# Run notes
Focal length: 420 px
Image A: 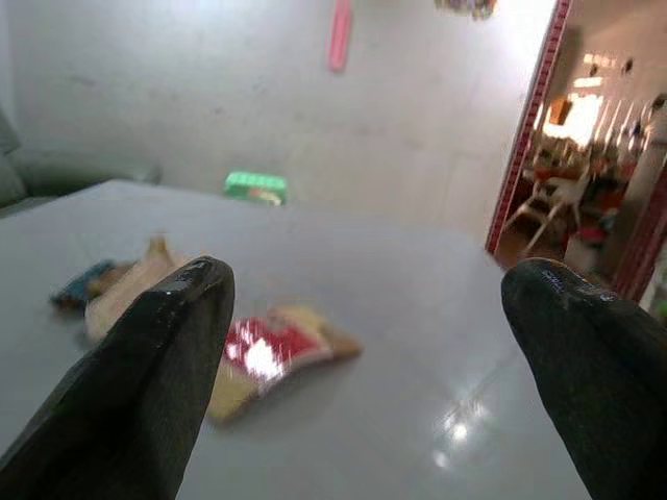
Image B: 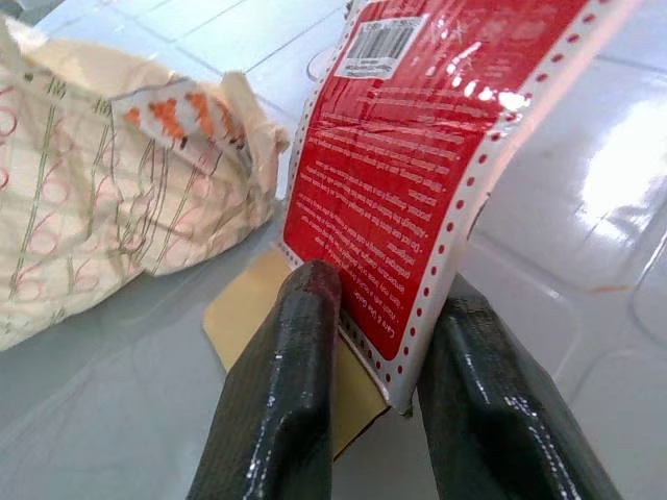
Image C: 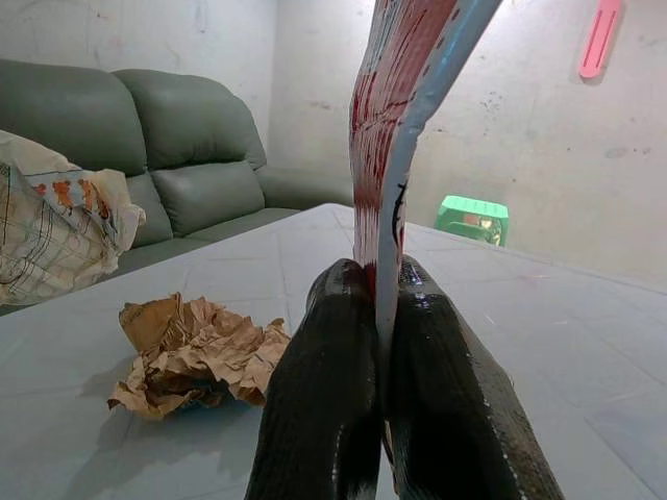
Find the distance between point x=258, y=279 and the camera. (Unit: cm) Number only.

50.7

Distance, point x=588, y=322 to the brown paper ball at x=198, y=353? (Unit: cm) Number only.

44.3

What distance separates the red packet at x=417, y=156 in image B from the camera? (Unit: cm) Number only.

7.9

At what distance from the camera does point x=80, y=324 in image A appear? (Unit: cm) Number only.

39.5

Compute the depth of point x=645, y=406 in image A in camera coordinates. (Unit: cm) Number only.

6.3

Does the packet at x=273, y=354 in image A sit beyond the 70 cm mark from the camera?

no

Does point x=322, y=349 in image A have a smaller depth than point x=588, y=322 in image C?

yes

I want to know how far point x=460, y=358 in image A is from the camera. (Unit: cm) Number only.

44.4

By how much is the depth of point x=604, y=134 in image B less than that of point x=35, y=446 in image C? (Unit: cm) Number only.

11.3

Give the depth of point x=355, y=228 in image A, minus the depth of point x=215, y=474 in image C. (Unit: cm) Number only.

61.8

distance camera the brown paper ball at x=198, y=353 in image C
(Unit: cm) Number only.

30.7

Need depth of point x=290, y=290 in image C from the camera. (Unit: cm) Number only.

48.7

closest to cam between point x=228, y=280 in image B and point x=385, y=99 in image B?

point x=385, y=99 in image B

